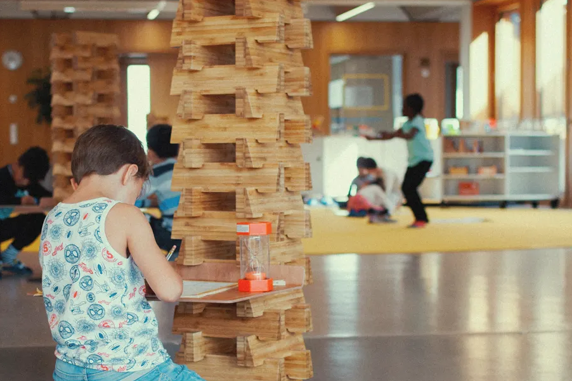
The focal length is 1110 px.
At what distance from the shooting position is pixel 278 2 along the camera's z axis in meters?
4.26

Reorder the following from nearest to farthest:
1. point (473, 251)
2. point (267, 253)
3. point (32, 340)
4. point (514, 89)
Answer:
point (267, 253) → point (32, 340) → point (473, 251) → point (514, 89)

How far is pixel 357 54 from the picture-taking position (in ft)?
83.6

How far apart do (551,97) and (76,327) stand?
18147 mm

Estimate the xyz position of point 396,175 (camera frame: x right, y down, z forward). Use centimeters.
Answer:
(190, -25, 1920)

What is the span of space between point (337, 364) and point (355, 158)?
16.9 m

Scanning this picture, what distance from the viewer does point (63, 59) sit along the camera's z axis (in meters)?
10.5

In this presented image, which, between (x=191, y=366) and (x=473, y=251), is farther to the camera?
(x=473, y=251)

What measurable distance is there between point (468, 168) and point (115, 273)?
17.5 m

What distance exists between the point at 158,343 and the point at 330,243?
8.95 meters

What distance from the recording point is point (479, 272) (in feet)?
30.0

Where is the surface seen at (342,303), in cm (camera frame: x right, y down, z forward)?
(37, 75, 730)

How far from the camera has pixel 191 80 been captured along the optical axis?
4.27 meters

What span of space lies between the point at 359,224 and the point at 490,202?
6.00 meters

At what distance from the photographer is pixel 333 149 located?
71.4 ft

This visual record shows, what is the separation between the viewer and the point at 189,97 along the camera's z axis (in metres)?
4.24

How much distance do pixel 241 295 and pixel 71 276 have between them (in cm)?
57

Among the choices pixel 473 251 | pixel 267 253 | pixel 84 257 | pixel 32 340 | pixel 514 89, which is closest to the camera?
pixel 84 257

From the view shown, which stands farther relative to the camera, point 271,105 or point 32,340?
point 32,340

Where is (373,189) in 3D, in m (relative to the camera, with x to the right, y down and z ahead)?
(1.28, -0.01, 16.37)

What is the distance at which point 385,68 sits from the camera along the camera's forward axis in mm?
26249

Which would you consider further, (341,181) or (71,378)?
(341,181)

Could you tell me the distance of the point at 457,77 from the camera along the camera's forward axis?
26.1m
